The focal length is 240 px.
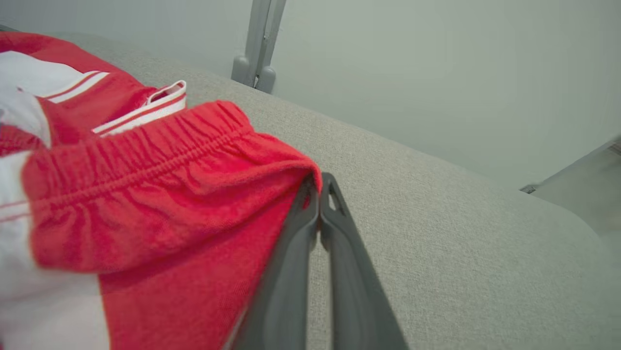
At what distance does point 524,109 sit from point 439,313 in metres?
0.616

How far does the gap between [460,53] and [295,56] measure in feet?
1.134

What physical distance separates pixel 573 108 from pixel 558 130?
0.220 ft

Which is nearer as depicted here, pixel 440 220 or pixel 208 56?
pixel 440 220

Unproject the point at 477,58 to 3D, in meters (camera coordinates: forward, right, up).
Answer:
(0.483, 0.350, 0.227)

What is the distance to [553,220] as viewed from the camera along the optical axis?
1.174ft

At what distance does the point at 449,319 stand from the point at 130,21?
2.347ft

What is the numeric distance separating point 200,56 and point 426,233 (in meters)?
0.565

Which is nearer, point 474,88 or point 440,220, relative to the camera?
point 440,220

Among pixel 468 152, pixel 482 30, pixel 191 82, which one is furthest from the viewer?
pixel 468 152

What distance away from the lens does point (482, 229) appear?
26.8cm

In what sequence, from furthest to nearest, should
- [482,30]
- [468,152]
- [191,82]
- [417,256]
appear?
[468,152] → [482,30] → [191,82] → [417,256]

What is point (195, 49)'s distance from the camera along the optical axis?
51.9 centimetres

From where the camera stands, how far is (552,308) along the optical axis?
23.1 centimetres

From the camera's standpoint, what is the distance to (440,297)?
191mm

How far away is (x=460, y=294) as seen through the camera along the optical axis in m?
0.200

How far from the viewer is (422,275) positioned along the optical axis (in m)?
0.199

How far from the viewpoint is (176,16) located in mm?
468

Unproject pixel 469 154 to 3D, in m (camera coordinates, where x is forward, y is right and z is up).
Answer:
(0.681, 0.464, 0.037)

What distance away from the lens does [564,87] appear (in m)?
0.502

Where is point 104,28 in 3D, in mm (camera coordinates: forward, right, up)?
(495, -452, 305)

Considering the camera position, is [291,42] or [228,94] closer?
[228,94]

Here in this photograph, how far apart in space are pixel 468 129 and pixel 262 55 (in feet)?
1.811
